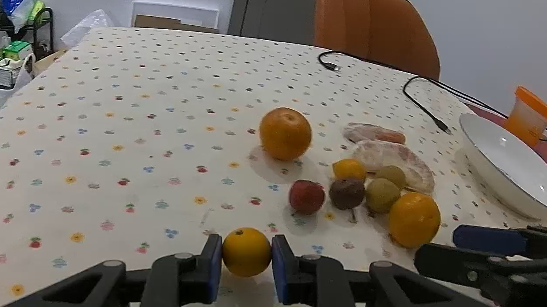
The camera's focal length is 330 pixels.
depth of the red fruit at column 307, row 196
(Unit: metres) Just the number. 0.207
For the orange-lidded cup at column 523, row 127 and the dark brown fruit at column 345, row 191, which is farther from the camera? orange-lidded cup
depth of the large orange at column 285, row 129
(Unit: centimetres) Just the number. 24.3
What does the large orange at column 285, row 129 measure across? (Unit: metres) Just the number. 0.042
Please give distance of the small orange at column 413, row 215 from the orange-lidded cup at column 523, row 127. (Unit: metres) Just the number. 0.478
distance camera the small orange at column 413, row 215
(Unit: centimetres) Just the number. 19.5
